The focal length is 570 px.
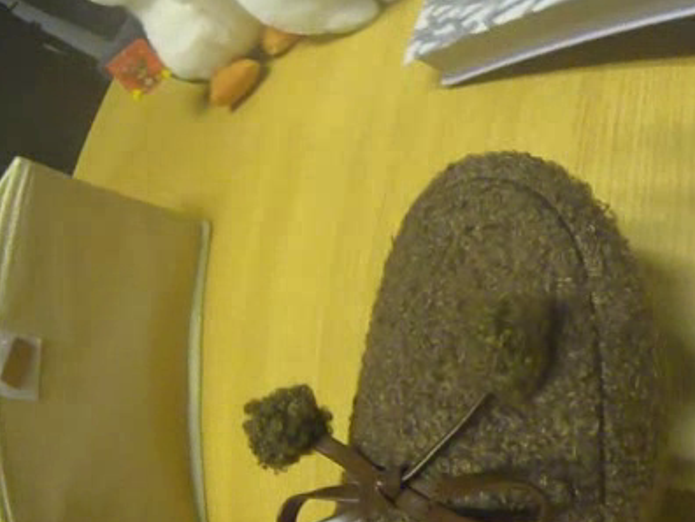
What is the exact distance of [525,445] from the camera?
0.11m

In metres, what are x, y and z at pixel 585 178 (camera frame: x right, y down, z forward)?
(0.111, -0.047, 0.257)

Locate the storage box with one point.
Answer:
(90, 359)

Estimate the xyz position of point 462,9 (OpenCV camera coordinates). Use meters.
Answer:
(0.048, -0.159, 0.292)

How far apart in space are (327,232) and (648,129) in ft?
0.67

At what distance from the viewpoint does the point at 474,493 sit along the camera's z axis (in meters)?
0.11

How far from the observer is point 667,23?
0.25m

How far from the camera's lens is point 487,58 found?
0.940ft

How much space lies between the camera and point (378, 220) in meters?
0.34

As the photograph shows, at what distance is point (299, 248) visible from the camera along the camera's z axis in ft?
1.26

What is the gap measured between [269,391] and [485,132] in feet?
0.75

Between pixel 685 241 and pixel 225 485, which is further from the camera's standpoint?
pixel 225 485

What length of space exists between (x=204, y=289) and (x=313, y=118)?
0.534ft

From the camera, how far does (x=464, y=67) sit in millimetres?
301

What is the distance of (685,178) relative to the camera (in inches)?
8.76

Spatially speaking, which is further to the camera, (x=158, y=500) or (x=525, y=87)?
(x=158, y=500)

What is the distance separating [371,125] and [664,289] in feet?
0.73

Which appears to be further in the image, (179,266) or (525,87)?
(179,266)
